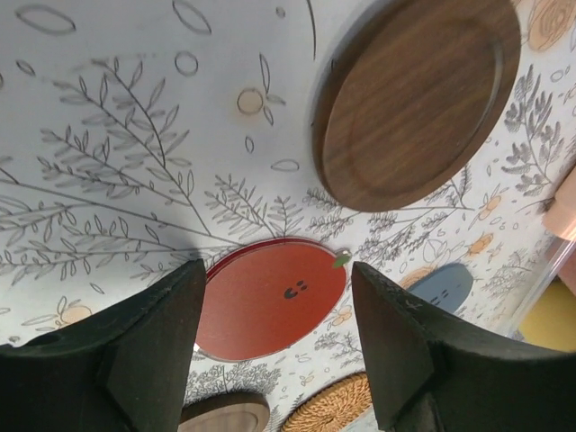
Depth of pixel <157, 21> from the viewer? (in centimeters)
Approximately 9.2 centimeters.
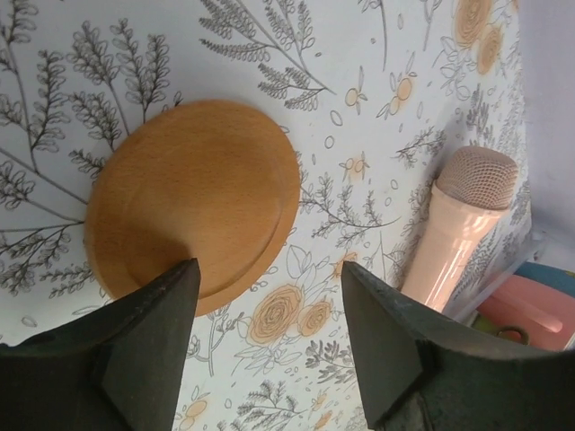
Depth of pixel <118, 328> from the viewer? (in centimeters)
Approximately 7.8 centimeters.
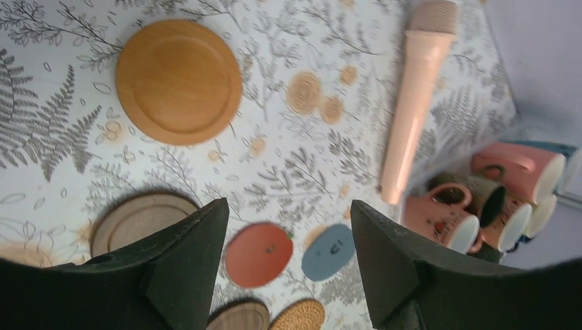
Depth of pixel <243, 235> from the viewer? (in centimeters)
Approximately 30.1 centimeters.
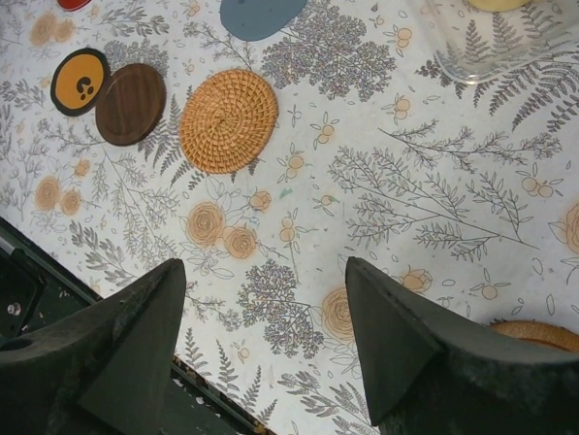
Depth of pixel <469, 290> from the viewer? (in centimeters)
Approximately 29.0 centimeters.
